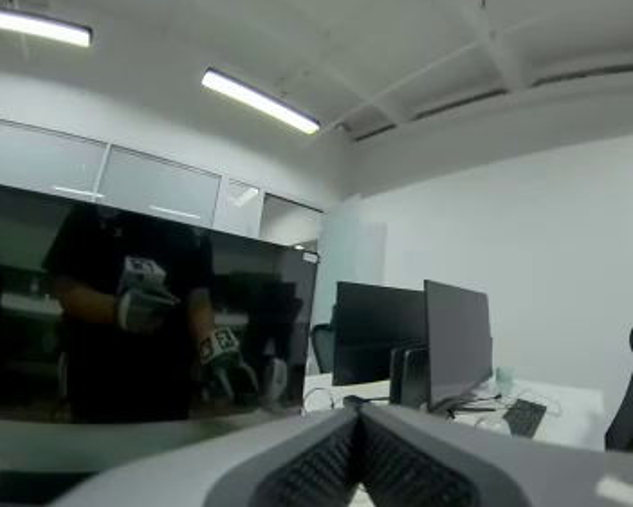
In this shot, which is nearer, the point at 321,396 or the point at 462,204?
the point at 321,396

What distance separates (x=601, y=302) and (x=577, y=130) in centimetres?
141.8

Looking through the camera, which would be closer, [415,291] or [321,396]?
[321,396]

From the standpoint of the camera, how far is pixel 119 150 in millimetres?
2257

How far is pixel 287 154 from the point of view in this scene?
130.99 inches

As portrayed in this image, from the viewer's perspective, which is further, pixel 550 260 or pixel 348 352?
pixel 550 260

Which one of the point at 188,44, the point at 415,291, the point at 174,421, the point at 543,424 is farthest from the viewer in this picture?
the point at 188,44

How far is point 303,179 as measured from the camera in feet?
11.303

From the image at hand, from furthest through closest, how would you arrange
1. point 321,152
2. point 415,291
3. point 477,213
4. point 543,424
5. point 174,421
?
1. point 321,152
2. point 477,213
3. point 415,291
4. point 543,424
5. point 174,421

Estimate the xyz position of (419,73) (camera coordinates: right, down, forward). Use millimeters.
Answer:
(789, -1479, 1905)

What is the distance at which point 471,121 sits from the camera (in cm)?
243.6

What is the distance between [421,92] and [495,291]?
2361mm

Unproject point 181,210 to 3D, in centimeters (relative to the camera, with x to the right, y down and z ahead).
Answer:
(-133.4, -43.7, 258.4)

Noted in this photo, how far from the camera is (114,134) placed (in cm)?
221.1

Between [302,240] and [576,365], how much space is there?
10.252 ft

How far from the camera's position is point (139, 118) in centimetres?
234.5

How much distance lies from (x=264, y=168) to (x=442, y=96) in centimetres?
223.6

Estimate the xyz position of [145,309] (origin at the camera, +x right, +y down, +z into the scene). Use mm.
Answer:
(-188, 58, 272)

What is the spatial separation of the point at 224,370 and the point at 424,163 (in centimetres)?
303.3

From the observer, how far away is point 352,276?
2.792m

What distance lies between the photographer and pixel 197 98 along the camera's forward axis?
2682 millimetres

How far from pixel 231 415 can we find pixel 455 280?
92.87 inches

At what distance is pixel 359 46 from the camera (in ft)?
7.680
